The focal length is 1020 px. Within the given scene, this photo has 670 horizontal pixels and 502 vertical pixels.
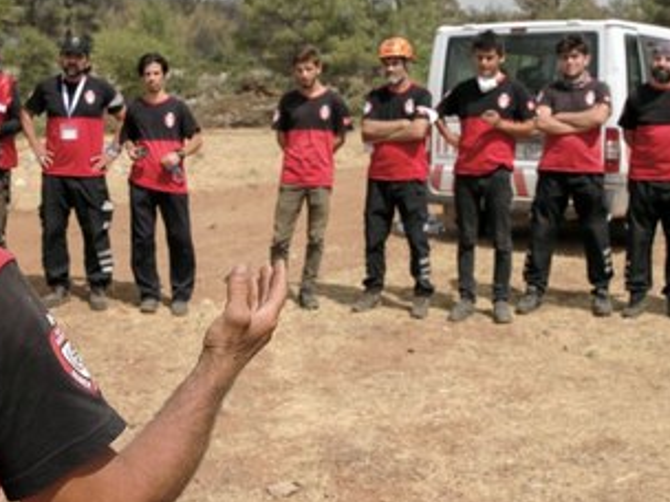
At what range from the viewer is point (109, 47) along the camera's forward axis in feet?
90.6

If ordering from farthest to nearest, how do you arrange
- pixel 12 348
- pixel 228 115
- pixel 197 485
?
1. pixel 228 115
2. pixel 197 485
3. pixel 12 348

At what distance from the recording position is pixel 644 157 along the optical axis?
26.2ft

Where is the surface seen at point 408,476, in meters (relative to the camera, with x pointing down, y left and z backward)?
(1.06, -0.34, -4.84)

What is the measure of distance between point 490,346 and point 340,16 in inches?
815

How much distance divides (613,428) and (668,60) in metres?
3.58

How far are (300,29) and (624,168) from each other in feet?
59.2

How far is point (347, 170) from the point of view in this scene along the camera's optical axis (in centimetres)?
1888

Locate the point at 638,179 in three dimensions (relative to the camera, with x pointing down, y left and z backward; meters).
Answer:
(-0.56, -2.34, -8.04)

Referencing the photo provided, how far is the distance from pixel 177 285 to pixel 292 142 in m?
1.47

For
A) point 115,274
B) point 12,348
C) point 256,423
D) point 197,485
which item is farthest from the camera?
point 115,274

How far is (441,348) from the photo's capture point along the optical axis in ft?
23.2

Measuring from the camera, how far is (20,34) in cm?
3207

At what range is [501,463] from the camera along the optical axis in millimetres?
5008

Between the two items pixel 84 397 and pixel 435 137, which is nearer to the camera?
pixel 84 397

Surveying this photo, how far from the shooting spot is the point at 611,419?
568 cm

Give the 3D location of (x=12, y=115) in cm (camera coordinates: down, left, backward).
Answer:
(-111, 266, -816)

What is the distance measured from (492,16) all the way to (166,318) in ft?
125

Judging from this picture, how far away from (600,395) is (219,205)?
8.60 meters

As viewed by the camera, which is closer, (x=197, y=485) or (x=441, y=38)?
(x=197, y=485)

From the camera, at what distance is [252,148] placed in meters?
20.2

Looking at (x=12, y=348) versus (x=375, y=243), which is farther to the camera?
(x=375, y=243)

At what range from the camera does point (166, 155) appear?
7868mm
